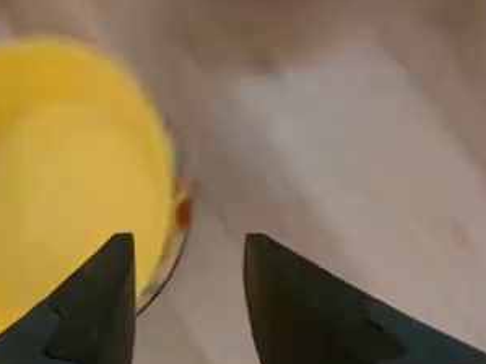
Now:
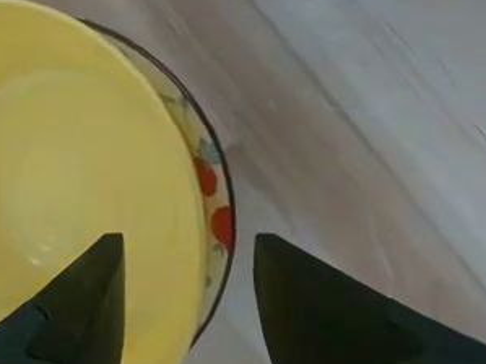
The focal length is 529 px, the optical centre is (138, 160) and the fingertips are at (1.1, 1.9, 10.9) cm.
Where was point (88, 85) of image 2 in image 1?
[102, 115]
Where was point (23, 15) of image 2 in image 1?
[72, 54]
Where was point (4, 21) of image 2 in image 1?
[60, 61]
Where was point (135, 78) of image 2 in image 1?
[147, 115]
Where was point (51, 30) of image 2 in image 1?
[93, 71]
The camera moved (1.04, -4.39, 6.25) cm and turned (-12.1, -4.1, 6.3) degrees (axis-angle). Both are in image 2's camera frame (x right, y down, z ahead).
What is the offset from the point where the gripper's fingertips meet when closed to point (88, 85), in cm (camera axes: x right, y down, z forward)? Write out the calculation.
Same point in image 1: (102, 115)
Lens distortion: small
Corrected for the turn = (102, 115) rotated by (12.1, 4.1, -6.3) degrees = (128, 1)
Shift in y = 1 - 85 = -84 px
Pixels from centre = 1 - 160 = -159 px
Depth = (focal length × move down - pixels from centre × move ahead) / shift = (529 × (-4.39) - (-159) × 6.25) / (-84) = (-2322.31 - (-993.75)) / (-84) = -1328.56 / (-84) = 15.8 cm
Right of the camera = (x - centre x) × depth / focal length = (88 - 138) × 15.8 / 529 = -1.5 cm
Down from the camera = (y - centre y) × depth / focal length = (85 - 160) × 15.8 / 529 = -2.2 cm
From the fingertips = (right, down, depth) - fingertips = (-1.5, -2.2, 15.8) - (1.1, 1.9, 10.9) = (-2.6, -4.1, 4.9) cm
Between the fingers? no
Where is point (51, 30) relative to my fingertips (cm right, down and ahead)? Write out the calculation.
Same point in image 1: (93, 71)
Lens distortion: small
Corrected for the turn = (93, 71) rotated by (12.1, 4.1, -6.3) degrees = (113, -45)
Shift in y = -45 - 30 = -75 px
Pixels from centre = -45 - 160 = -205 px
Depth = (focal length × move down - pixels from centre × move ahead) / shift = (529 × (-4.39) - (-205) × 6.25) / (-75) = (-2322.31 - (-1281.25)) / (-75) = -1041.06 / (-75) = 13.9 cm
Right of the camera = (x - centre x) × depth / focal length = (51 - 138) × 13.9 / 529 = -2.3 cm
Down from the camera = (y - centre y) × depth / focal length = (30 - 160) × 13.9 / 529 = -3.4 cm
From the fingertips = (right, down, depth) - fingertips = (-2.3, -3.4, 13.9) - (1.1, 1.9, 10.9) = (-3.4, -5.3, 3.0) cm
Between the fingers? no
